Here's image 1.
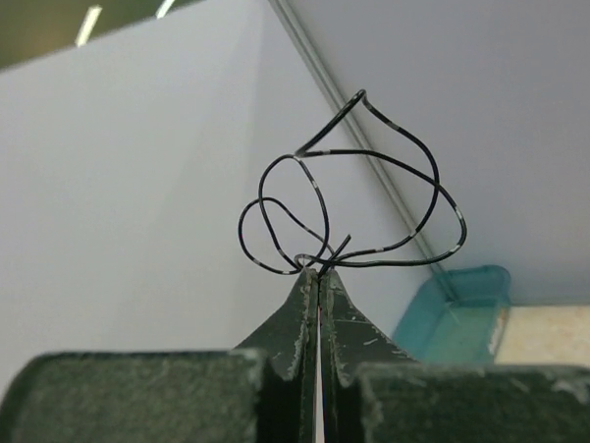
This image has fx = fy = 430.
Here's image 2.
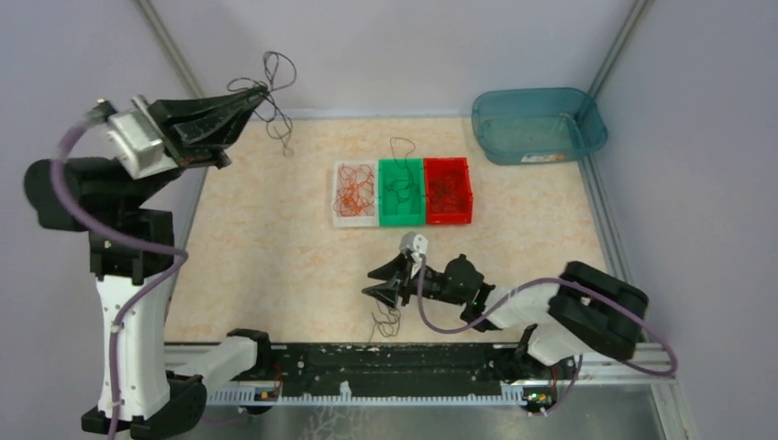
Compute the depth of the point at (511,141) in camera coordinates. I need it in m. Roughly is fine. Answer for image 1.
about 0.84 metres
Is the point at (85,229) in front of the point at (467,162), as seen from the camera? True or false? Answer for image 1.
true
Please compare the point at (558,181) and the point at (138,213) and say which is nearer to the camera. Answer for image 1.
the point at (138,213)
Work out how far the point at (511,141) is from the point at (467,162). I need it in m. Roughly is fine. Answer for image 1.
about 0.11 metres
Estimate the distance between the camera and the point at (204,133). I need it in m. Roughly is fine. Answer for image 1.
about 0.80 metres
